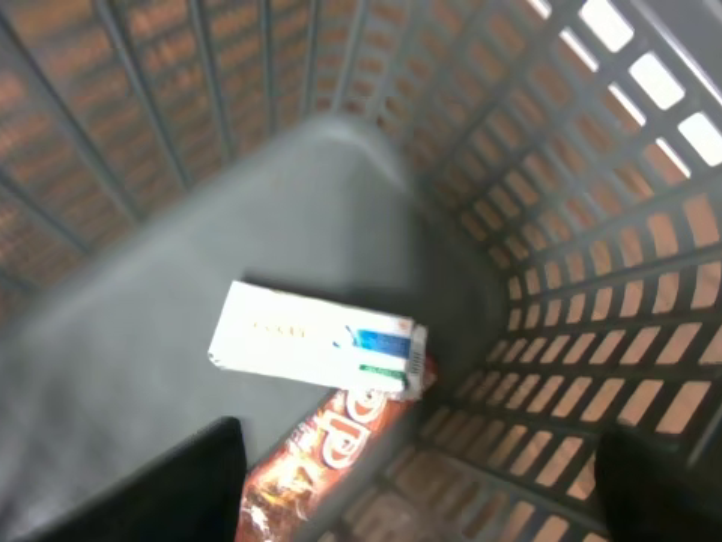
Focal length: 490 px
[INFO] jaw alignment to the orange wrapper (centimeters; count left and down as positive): (8, 18)
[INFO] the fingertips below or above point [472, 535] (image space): above
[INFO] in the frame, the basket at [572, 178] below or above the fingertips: above
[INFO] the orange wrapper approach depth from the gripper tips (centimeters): 15
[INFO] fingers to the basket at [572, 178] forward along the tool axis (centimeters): 22
